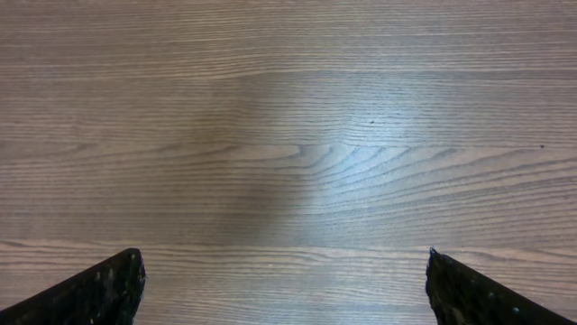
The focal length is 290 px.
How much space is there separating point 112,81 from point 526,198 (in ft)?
1.721

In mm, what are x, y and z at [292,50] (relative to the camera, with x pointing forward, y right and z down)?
(351, 4, -135)

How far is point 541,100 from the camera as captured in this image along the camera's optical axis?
34.7cm

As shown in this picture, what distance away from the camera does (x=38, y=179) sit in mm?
363

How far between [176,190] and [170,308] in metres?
0.148

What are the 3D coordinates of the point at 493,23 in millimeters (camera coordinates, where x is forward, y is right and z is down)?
(345, 243, -165)

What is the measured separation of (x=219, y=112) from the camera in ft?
1.165

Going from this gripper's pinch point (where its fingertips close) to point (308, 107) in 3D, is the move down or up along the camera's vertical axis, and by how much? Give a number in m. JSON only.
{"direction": "up", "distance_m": 0.100}

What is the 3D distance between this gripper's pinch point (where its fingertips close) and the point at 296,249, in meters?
0.273

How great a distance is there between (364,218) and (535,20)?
1.016ft

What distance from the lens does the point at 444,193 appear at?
0.352 metres

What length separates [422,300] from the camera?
1.171 ft

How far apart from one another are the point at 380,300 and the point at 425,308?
0.056 meters

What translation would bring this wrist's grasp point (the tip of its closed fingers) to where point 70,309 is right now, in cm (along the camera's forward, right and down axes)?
(-3.2, -4.7, -0.2)

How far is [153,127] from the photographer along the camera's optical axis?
35.7 centimetres

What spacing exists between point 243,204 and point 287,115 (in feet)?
0.395

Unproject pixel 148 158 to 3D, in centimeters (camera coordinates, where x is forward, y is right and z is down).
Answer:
(35.9, -17.3, -0.5)

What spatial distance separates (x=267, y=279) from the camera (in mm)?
360

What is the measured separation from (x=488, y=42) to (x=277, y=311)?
41.3 centimetres

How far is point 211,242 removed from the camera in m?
0.360

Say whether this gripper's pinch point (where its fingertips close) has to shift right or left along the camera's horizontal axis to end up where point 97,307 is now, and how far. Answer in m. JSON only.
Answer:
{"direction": "left", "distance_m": 0.047}

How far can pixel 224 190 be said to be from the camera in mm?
358
